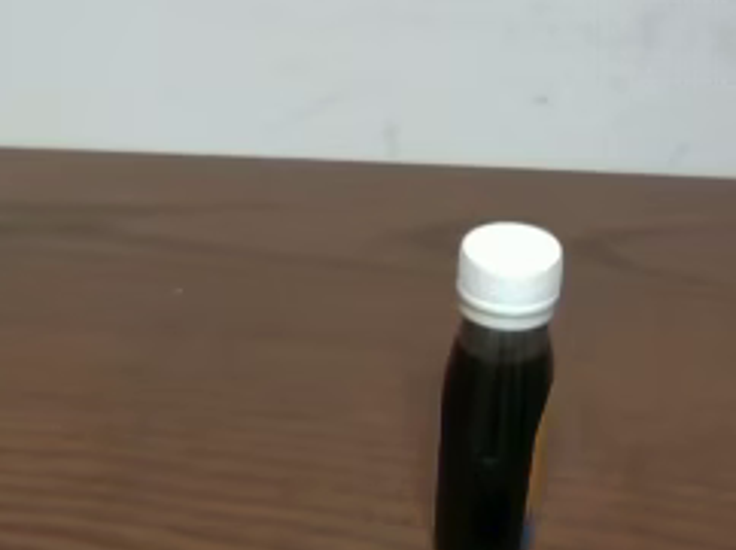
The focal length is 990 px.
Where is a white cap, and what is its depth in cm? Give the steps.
Location: (512, 253)
Edges: (457, 276), (561, 276)
Apparent size = 561 - 457 = 104 px
Physical size ≈ 2.9 cm
Distance from the camera = focal length * physical size / apparent size = 990 * 2.9 / 104 = 27.6 cm
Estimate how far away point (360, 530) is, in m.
0.348
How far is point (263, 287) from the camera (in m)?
0.493
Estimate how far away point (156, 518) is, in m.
0.353
